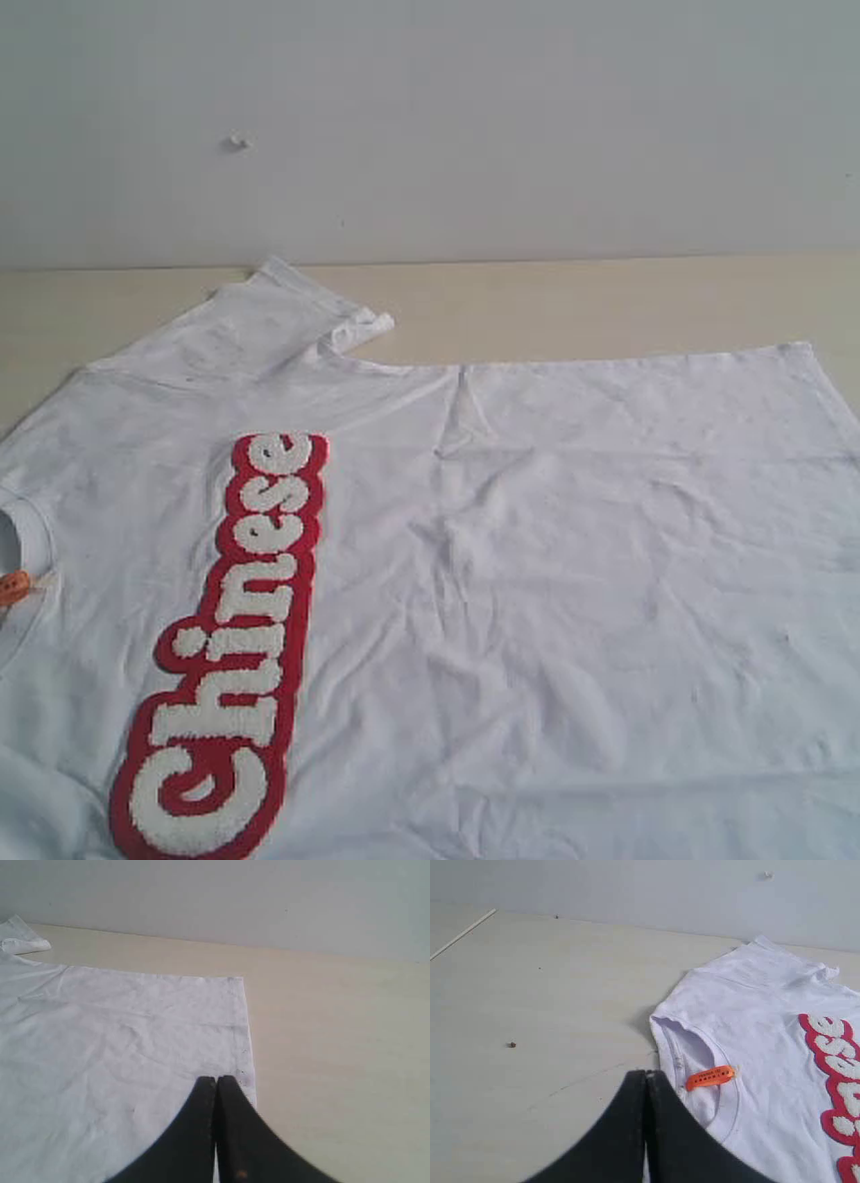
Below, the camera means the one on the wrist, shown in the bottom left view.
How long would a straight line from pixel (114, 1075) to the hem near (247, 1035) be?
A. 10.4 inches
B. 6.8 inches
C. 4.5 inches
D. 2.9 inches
B
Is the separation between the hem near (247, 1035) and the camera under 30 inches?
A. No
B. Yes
B
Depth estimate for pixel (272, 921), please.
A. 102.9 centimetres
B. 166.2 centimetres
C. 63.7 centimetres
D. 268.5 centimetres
C
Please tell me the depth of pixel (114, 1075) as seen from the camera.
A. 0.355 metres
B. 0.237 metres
A
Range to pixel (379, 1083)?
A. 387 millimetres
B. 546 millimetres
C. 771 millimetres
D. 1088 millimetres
A
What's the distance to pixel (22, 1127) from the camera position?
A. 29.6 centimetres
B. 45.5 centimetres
A
